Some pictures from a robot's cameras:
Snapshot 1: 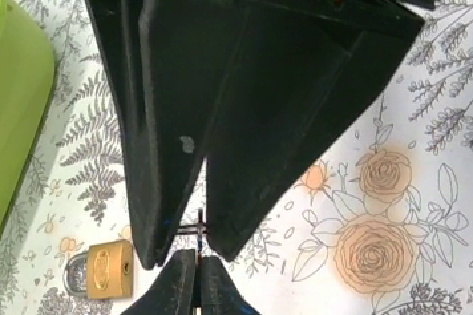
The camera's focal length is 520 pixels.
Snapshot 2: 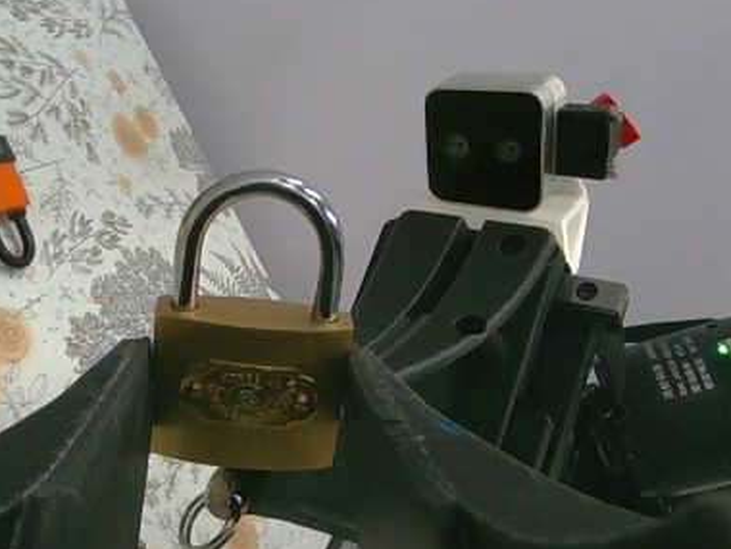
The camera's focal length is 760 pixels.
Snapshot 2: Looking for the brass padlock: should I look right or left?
Left

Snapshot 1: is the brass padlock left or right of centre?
Left

